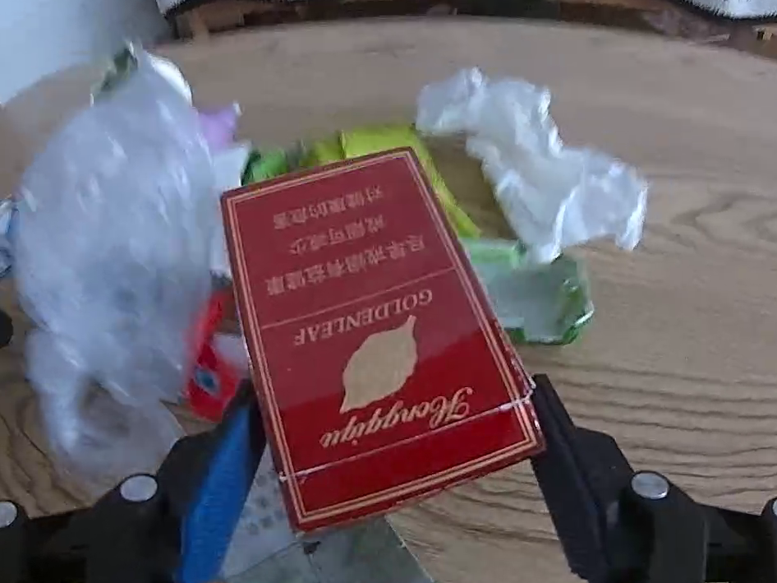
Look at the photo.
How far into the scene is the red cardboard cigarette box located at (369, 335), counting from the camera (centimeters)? 10.9
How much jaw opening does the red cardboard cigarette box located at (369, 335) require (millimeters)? 55
